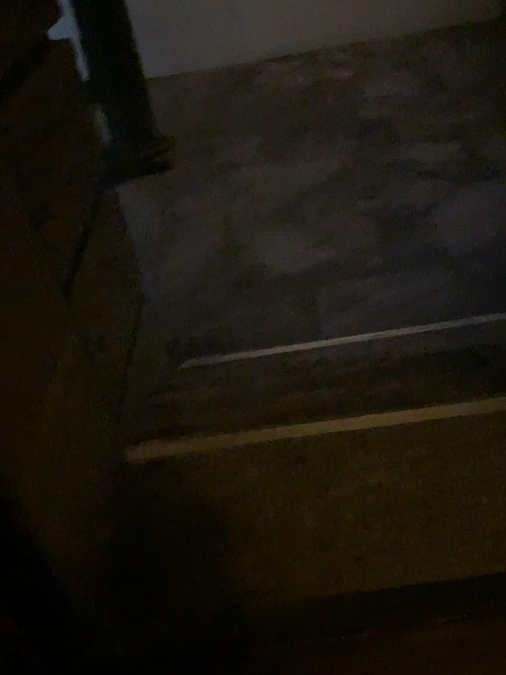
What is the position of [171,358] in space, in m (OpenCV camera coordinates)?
(-0.41, 0.10, 3.42)

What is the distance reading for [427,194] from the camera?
477cm

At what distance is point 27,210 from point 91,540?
810 mm

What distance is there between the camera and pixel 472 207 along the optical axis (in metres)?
4.51

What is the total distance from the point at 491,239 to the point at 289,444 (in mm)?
2731

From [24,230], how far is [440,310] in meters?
2.53

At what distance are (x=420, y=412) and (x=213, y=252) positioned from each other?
9.38 ft

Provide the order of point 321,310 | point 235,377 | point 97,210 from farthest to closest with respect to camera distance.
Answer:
point 321,310 → point 235,377 → point 97,210

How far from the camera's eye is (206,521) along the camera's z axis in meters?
1.76

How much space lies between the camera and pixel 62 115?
209 cm

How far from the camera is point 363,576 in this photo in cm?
155

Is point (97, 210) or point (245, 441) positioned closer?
point (245, 441)

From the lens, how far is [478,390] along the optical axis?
214 centimetres

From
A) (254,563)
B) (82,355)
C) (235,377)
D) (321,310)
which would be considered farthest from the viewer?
(321,310)

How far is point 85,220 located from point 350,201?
3.05 metres

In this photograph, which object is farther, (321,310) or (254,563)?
(321,310)

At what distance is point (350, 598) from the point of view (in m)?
1.49

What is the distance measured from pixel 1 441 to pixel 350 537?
33.3 inches

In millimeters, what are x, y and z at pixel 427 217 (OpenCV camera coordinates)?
(1160, -798, 4496)

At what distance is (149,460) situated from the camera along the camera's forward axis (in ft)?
6.52

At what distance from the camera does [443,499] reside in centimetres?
169

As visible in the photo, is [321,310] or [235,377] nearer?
[235,377]

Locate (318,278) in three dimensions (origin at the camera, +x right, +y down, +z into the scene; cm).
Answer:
(40, -36, 411)
